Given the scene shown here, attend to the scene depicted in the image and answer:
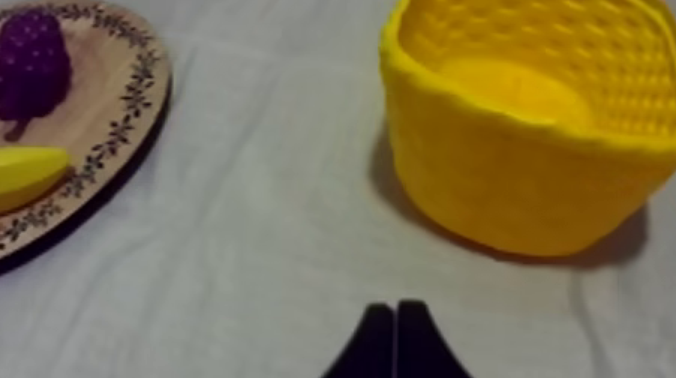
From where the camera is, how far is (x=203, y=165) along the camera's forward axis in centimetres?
35.5

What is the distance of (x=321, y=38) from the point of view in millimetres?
459

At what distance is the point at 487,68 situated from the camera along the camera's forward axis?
435 mm

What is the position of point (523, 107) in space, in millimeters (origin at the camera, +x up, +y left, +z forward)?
(61, -138, 417)

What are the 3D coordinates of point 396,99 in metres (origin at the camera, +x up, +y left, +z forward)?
(0.043, -0.028, 0.281)

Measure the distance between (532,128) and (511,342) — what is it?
115 millimetres

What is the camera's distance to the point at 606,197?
26.8 centimetres

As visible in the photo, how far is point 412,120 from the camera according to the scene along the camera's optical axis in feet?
0.920

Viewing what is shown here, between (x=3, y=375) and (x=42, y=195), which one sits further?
(x=42, y=195)

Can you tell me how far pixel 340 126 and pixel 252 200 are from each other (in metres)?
0.086

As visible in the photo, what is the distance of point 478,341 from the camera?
0.937 feet

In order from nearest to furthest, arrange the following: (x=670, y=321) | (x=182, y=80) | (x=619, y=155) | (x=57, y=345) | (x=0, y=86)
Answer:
(x=619, y=155) → (x=57, y=345) → (x=670, y=321) → (x=0, y=86) → (x=182, y=80)

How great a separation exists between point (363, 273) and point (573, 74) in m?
0.244

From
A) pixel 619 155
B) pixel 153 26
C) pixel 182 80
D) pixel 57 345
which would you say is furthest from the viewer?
pixel 153 26

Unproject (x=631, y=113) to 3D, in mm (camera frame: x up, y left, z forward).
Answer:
(52, -198, 358)

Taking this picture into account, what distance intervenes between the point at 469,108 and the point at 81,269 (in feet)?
0.723

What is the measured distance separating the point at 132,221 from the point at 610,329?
0.278m

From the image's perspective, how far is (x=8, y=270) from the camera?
291mm

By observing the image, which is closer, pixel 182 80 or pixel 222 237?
pixel 222 237

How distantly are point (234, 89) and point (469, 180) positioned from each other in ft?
0.651

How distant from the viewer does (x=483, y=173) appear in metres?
0.276

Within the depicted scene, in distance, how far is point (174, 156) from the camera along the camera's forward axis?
358mm

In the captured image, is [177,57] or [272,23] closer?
[177,57]
